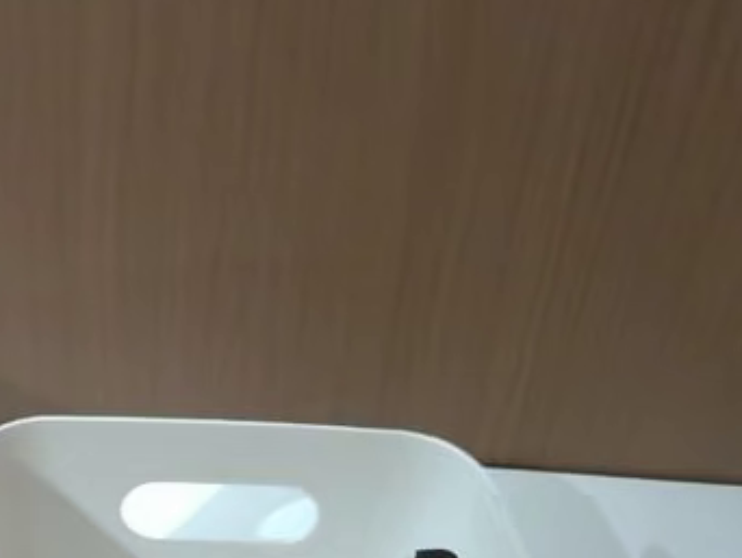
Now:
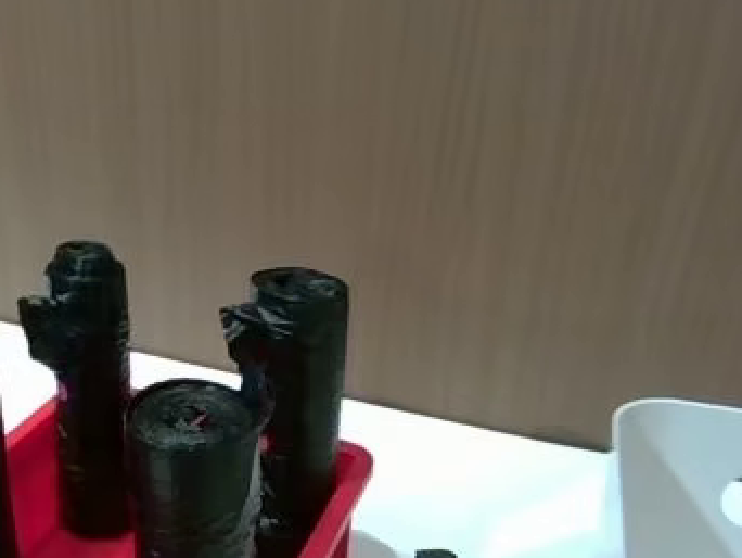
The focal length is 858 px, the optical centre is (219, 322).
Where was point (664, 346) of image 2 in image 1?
[127, 318]
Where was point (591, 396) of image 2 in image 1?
[68, 377]
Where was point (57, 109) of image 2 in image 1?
out of view
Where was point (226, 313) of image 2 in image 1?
out of view
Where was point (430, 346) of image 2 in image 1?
out of view
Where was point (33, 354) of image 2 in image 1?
out of view
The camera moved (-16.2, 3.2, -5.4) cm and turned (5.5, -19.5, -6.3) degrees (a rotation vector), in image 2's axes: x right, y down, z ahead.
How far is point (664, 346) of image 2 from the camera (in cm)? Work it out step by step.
Match in image 1: (127, 318)
Lens distortion: small
With the camera's turn undone = (127, 318) rotated by (-5.5, 19.5, 6.3) degrees = (419, 408)
Parallax in x = 419 − 664 = -245 px
Pixels from centre = 419 − 219 = 200 px
Depth = (focal length × move right − pixels from centre × move ahead) / parallax = (858 × (-16.2) − 200 × (-5.4)) / (-245) = (-13899.6 − (-1080)) / (-245) = -12819.6 / (-245) = 52.3 cm
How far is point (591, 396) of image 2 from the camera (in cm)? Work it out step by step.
Match in image 1: (68, 377)
Lens distortion: small
With the camera's turn undone = (68, 377) rotated by (-5.5, 19.5, 6.3) degrees = (353, 460)
Parallax in x = 353 − 591 = -238 px
Pixels from centre = 353 − 219 = 134 px
Depth = (focal length × move right − pixels from centre × move ahead) / parallax = (858 × (-16.2) − 134 × (-5.4)) / (-238) = (-13899.6 − (-723.6)) / (-238) = -13176 / (-238) = 55.4 cm
